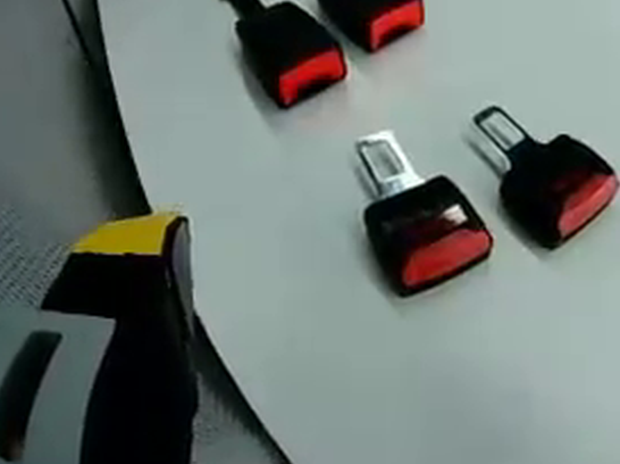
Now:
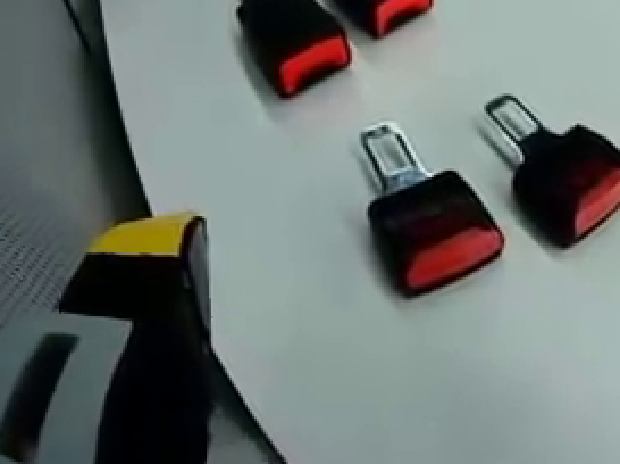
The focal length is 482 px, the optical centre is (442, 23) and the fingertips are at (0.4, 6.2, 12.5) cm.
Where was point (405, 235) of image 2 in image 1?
[399, 237]
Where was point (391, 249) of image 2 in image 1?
[387, 250]
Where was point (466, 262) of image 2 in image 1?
[457, 263]
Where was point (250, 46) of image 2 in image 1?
[249, 59]
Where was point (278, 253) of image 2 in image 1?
[278, 256]
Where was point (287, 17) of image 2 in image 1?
[284, 31]
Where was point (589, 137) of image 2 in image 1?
[572, 146]
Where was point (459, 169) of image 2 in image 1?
[451, 175]
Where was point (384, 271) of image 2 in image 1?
[380, 272]
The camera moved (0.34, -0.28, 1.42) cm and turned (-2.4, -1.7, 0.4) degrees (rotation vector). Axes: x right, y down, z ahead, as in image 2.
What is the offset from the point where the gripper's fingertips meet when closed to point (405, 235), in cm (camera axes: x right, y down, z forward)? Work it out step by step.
Match in image 1: (399, 237)
Lens distortion: large, but it mostly cancels out here
Without the rotation = (399, 237) rotated by (2.4, 1.7, -0.4) degrees = (415, 213)
Shift in y = 213 − 235 = -22 px
Pixels from centre = 213 − 23 = 190 px
Depth = (focal length × move down − pixels from centre × move ahead) / shift = (482 × (-0.28) − 190 × 1.42) / (-22) = (-134.96 − 269.8) / (-22) = -404.76 / (-22) = 18.4 cm
Right of the camera ≈ -1.5 cm
Down from the camera ≈ 8.7 cm
From the fingertips = (right, down, depth) − fingertips = (-1.5, 8.7, 18.4) − (0.4, 6.2, 12.5) = (-1.9, 2.5, 5.9) cm
Is that point where the fingertips would close? no
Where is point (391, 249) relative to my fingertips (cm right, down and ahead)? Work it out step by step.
Match in image 1: (387, 250)
Lens distortion: large, but it mostly cancels out here
Without the rotation = (387, 250) rotated by (2.4, 1.7, -0.4) degrees = (404, 226)
Shift in y = 226 − 249 = -23 px
Pixels from centre = 226 − 23 = 203 px
Depth = (focal length × move down − pixels from centre × move ahead) / shift = (482 × (-0.28) − 203 × 1.42) / (-23) = (-134.96 − 288.26) / (-23) = -423.22 / (-23) = 18.4 cm
Right of the camera ≈ -2.1 cm
Down from the camera ≈ 9.4 cm
From the fingertips = (right, down, depth) − fingertips = (-2.1, 9.4, 18.4) − (0.4, 6.2, 12.5) = (-2.5, 3.2, 5.9) cm
Is that point where the fingertips would close? no
